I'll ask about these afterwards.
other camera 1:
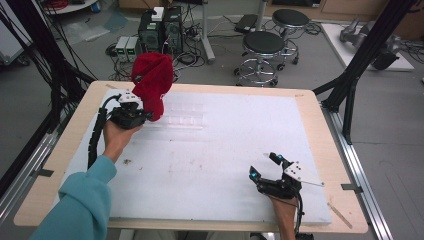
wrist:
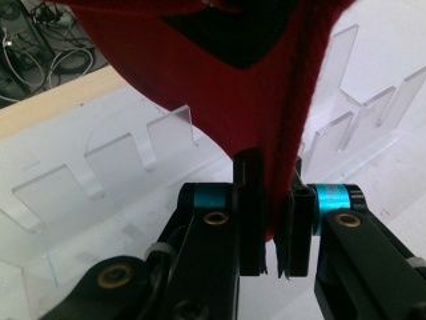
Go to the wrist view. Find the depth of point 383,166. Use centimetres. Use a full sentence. From where the picture was taken, point 383,166 is about 21.9cm away.
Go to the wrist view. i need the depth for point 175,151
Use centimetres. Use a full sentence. The distance from the camera to point 175,151 comes out to 20.6cm.
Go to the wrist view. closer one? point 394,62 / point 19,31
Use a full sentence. In the depth comparison of point 394,62 and point 19,31, the closer one is point 394,62.
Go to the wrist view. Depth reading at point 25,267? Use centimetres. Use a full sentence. Measured from the camera, point 25,267 is 20.5cm away.
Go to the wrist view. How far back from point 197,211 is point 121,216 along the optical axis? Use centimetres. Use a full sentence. Behind point 197,211, at a greater camera distance, sits point 121,216, by 13.4cm.
